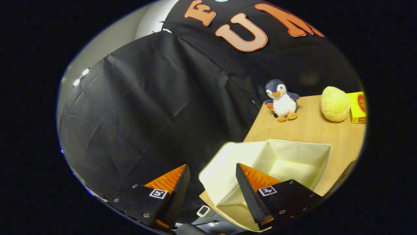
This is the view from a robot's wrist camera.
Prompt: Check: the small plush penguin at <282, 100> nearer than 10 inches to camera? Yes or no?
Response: No

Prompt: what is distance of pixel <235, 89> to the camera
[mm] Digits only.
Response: 874

